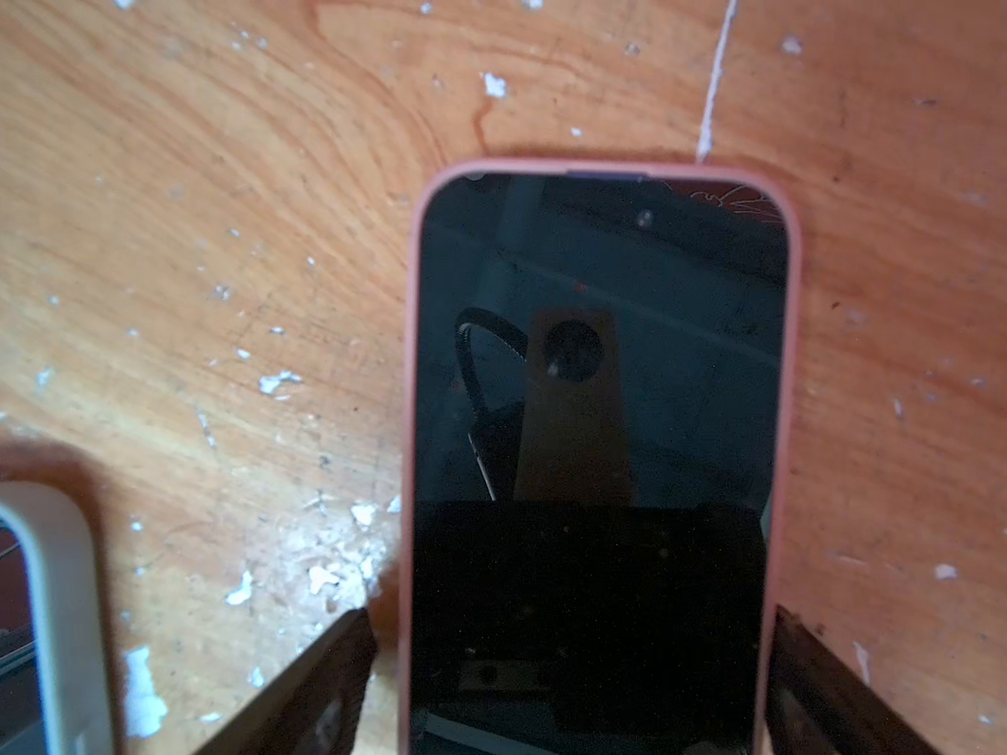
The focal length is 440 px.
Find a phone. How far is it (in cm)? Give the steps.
Pixel: (596, 338)
Endpoints: (404, 468), (782, 481)
Size in pixels = √((782 - 404)² + (481 - 468)²) = 378 px
True size ≈ 7.6 cm
Depth = focal length × true size / size in pixels = 440 × 7.6 / 378 = 8.8 cm
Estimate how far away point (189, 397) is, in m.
0.096
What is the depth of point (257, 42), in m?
0.092
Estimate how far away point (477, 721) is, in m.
0.090
